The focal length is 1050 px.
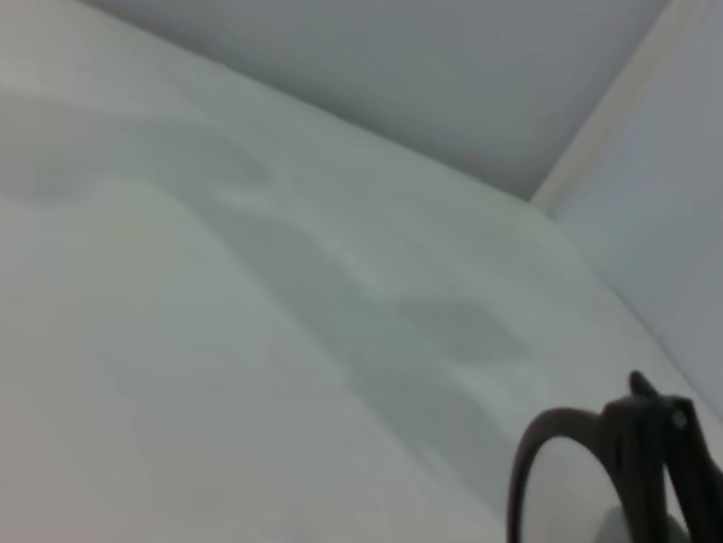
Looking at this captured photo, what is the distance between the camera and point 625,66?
71.7 centimetres

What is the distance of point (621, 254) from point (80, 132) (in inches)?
14.67

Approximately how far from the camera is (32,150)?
0.399m

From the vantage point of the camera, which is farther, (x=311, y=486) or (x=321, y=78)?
(x=321, y=78)

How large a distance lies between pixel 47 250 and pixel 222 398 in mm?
77

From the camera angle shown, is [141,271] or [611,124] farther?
[611,124]

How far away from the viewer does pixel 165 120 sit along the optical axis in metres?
0.500

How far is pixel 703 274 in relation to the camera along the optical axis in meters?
0.613

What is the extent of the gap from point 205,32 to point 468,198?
0.197 m

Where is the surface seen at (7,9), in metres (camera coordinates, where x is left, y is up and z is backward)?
(0.171, 0.127, -0.508)

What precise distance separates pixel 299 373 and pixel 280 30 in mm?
322

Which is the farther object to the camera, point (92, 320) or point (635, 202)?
point (635, 202)

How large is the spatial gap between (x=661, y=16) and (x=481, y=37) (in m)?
0.124

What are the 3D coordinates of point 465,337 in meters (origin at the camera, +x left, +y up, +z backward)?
(-0.048, -0.030, -0.485)

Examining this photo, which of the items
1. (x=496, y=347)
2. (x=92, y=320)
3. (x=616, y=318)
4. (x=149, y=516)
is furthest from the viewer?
(x=616, y=318)

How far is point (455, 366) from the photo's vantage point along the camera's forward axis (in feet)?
1.480

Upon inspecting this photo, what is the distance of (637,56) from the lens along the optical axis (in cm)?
70.9

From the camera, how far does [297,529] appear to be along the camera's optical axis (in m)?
0.299

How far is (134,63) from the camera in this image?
0.542 meters

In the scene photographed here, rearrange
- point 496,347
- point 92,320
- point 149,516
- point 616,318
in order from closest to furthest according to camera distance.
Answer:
point 149,516 < point 92,320 < point 496,347 < point 616,318

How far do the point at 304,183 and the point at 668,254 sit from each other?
0.794 feet

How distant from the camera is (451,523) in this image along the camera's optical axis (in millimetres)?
349

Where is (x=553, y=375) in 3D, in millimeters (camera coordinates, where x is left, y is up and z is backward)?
(-93, -50, -507)
